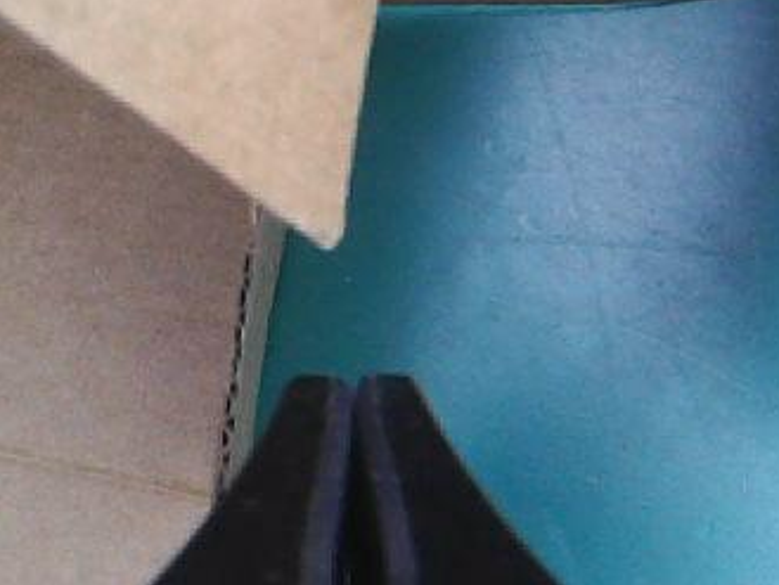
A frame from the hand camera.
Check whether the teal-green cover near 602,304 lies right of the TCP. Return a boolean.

True

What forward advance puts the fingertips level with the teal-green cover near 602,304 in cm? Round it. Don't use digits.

Ten centimetres

